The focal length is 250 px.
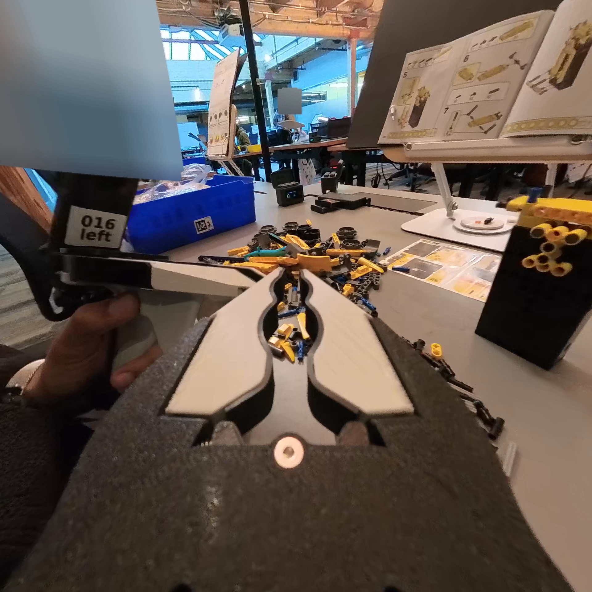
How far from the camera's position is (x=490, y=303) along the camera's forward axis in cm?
21.5

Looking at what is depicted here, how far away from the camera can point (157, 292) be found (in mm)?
155

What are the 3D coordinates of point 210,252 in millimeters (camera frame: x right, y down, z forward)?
(-171, -87, 495)

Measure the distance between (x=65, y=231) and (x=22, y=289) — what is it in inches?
121.23

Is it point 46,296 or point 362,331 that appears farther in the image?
point 46,296

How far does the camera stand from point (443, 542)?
0.134ft

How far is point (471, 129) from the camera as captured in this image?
329 mm

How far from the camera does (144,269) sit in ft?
0.460

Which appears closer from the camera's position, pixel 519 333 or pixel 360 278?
pixel 519 333

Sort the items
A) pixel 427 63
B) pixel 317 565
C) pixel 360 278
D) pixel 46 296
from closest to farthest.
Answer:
pixel 317 565 < pixel 360 278 < pixel 427 63 < pixel 46 296

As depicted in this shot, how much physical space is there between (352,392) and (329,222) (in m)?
0.538

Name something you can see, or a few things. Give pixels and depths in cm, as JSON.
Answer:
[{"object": "blue bin", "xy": [192, 211], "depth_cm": 52.1}, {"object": "white stand", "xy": [448, 224], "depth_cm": 46.5}, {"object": "open instruction booklet", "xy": [480, 80], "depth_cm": 32.0}]

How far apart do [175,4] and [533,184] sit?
6688 mm

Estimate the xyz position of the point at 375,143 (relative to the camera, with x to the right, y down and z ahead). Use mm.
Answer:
(144, -276, 450)

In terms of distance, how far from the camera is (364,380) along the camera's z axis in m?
0.072

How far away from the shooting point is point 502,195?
9.125 feet

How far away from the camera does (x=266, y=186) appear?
1.205 metres

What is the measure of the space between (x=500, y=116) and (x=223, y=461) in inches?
17.71
